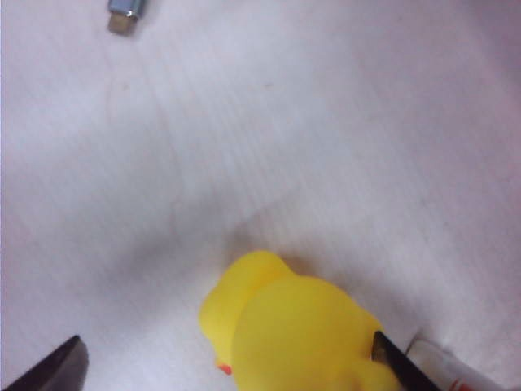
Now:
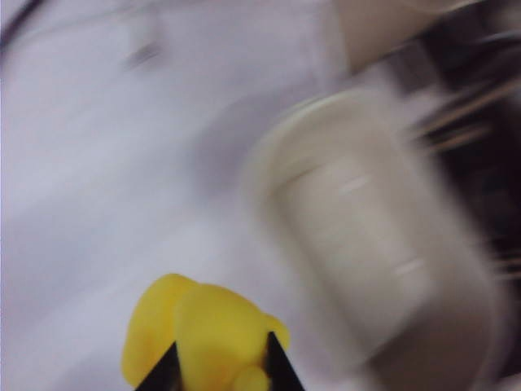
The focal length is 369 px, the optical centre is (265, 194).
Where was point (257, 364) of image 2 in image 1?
moved
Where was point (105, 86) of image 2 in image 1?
out of view
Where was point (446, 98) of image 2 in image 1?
out of view
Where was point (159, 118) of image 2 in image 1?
out of view
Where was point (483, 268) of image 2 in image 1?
out of view
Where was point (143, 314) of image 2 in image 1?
moved
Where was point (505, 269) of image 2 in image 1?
out of view
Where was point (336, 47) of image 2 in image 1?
out of view
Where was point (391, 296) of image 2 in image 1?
out of view
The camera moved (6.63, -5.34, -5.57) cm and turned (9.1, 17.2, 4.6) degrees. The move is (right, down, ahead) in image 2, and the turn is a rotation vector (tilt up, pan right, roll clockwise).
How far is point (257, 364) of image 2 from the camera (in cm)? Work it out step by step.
Match in image 1: it moved, so can't triangulate
Depth by eye: about 8.8 cm
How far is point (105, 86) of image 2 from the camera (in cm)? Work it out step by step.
Match in image 1: out of view, so can't triangulate
Depth by eye: about 22.2 cm
